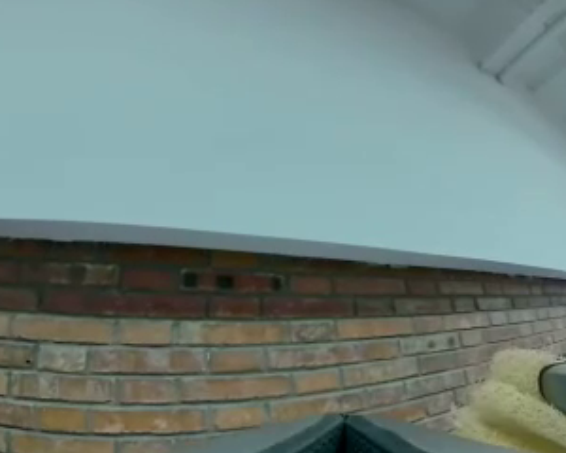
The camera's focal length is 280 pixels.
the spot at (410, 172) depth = 76.8 cm
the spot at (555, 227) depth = 99.3 cm
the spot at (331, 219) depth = 61.1 cm
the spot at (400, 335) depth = 67.8 cm
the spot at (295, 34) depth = 90.9 cm
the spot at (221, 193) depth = 56.9 cm
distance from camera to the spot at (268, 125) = 68.4 cm
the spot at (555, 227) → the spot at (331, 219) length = 124.0 cm
